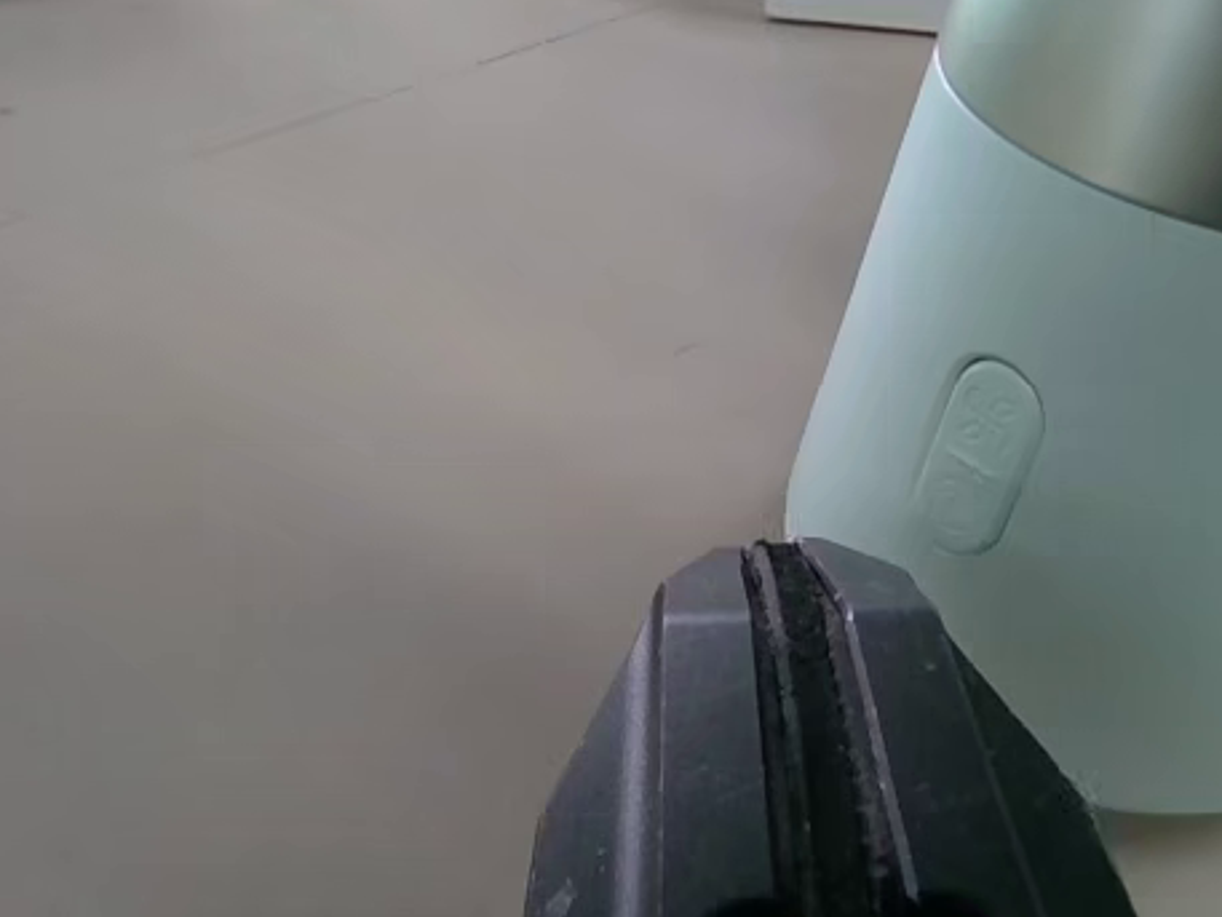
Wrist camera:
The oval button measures 11 mm across.
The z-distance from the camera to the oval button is 106 mm.
